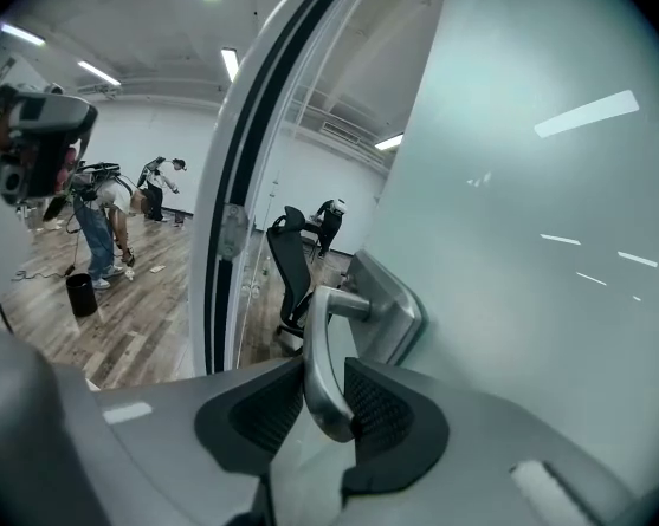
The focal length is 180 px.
Operator: How far does the camera sit from pixel column 284, row 169?
A. 7.28 m
B. 3.56 m
C. 1.74 m
Robot: B.
Operator: How far does the camera sit from the black office chair at column 290, row 267?
A. 1.01 m
B. 9.44 m
C. 2.12 m
D. 4.48 m
Robot: A.
Operator: How far does the camera sit from pixel column 340, row 111?
A. 1.85 m
B. 7.99 m
C. 3.01 m
D. 4.91 m
Robot: C.
Operator: How far does the camera sit from pixel column 389, row 115?
A. 1.39 m
B. 2.72 m
Robot: B.
Operator: How far does the camera sit from pixel column 318, row 134?
A. 4.91 m
B. 3.46 m
C. 2.43 m
Robot: B.
Operator: How far does the camera sit from pixel column 316, row 127?
A. 3.40 m
B. 1.49 m
C. 2.25 m
D. 5.14 m
Robot: A.
